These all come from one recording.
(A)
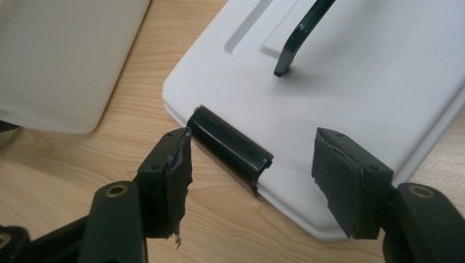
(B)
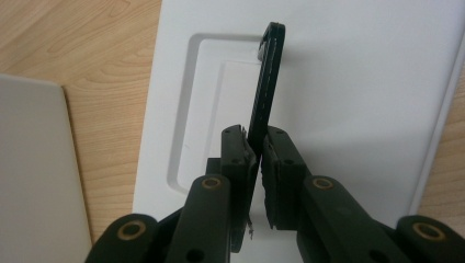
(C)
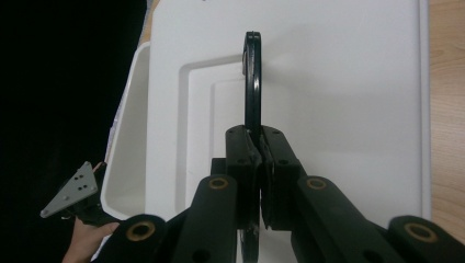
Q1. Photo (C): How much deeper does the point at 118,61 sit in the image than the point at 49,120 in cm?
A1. The point at 118,61 is farther by 23.3 centimetres.

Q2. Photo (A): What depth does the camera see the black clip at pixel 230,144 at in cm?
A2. Roughly 15.1 centimetres from the viewpoint.

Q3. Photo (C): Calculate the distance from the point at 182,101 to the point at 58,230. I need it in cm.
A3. Approximately 128.2 centimetres.

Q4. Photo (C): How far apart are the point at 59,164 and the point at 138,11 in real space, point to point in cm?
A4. Somewhere around 87.8 centimetres.

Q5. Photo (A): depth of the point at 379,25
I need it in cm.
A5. It's roughly 14.3 centimetres from the lens.

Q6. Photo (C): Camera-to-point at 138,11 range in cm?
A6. Approximately 128.8 centimetres.

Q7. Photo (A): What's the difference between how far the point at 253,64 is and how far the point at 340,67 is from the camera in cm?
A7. 2.8 centimetres, approximately.

